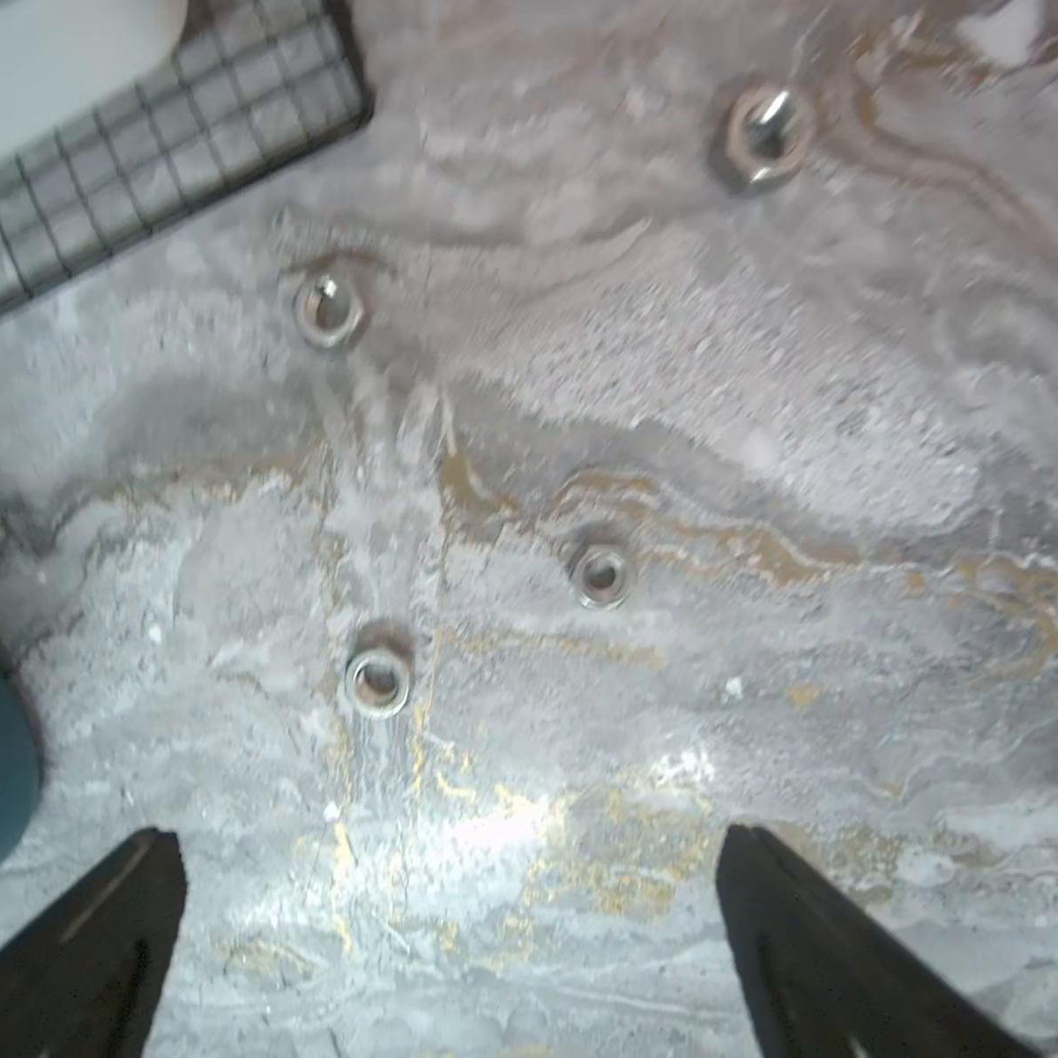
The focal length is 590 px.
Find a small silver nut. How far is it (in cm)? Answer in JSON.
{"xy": [768, 122], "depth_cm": 17.9}
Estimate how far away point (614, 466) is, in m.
0.192
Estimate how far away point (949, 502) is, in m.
0.183
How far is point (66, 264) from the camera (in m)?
0.202
